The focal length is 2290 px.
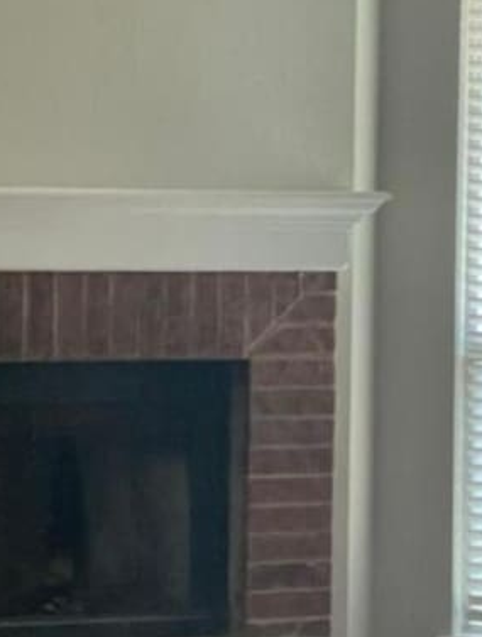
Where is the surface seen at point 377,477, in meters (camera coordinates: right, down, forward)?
(0.37, 0.43, 6.17)

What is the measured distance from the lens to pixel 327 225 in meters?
5.79

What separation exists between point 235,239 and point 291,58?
499 mm

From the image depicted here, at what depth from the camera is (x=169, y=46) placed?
5733 millimetres

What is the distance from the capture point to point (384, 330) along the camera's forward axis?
6.16m

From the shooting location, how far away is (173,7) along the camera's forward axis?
573cm

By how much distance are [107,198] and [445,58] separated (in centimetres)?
110

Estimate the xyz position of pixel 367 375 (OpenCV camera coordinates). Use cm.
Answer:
(34, 15, 612)

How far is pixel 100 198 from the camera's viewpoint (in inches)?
218

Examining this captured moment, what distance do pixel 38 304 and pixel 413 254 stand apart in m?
1.11

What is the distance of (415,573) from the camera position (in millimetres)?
6165

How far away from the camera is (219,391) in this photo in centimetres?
593

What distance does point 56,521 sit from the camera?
19.4 ft

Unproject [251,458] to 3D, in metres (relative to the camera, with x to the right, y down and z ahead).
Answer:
(0.03, 0.36, 5.82)

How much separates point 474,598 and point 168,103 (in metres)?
1.58

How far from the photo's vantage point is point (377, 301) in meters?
6.16

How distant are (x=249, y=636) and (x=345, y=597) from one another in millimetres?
301

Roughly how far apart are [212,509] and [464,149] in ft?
3.83
